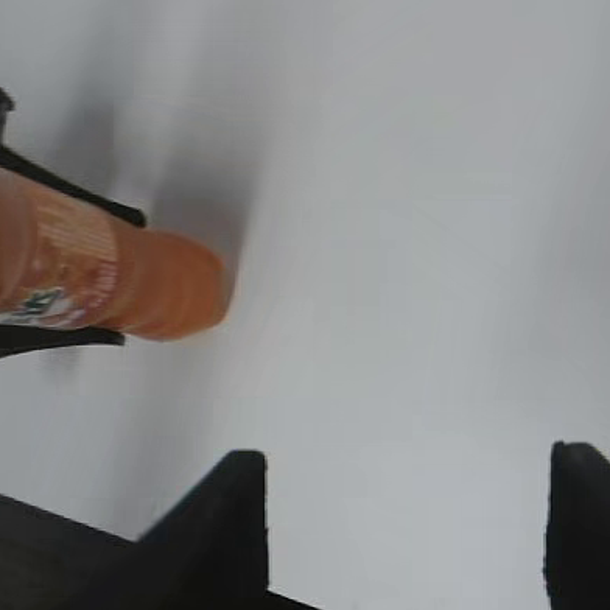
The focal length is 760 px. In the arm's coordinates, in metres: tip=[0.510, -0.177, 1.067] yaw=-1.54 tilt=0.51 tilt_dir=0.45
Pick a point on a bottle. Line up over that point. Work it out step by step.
Bottle: at (10, 249)
Where the gripper would land: (519, 411)
Offset right in the image ~ -0.172 m
Offset up in the image ~ 0.065 m
Image right, in the arm's axes = (cos(yaw), sin(yaw)) = (cos(-1.54), sin(-1.54)) = (0.031, -1.000)
Image up, in the arm's axes = (-sin(yaw), cos(yaw)) = (1.000, 0.031)
Move = offset right * image right + offset up * image up = -0.172 * (0.031, -1.000) + 0.065 * (1.000, 0.031) = (0.060, 0.174) m
Target = tip + move = (0.510, -0.177) + (0.060, 0.174) = (0.570, -0.003) m
Length of the move = sqrt(0.060**2 + 0.174**2) = 0.184 m
Lined up before moving (within 0.02 m)? 0.184 >= 0.02, so no
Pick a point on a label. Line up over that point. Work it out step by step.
Label: at (72, 276)
Where the gripper would land: (519, 411)
Offset right in the image ~ -0.171 m
Offset up in the image ~ 0.060 m
Image right, in the arm's axes = (cos(yaw), sin(yaw)) = (cos(-1.54), sin(-1.54)) = (0.031, -1.000)
Image up, in the arm's axes = (-sin(yaw), cos(yaw)) = (1.000, 0.031)
Move = offset right * image right + offset up * image up = -0.171 * (0.031, -1.000) + 0.060 * (1.000, 0.031) = (0.055, 0.173) m
Target = tip + move = (0.510, -0.177) + (0.055, 0.173) = (0.565, -0.004) m
Length of the move = sqrt(0.055**2 + 0.173**2) = 0.182 m
Lined up before moving (within 0.02 m)? 0.182 >= 0.02, so no
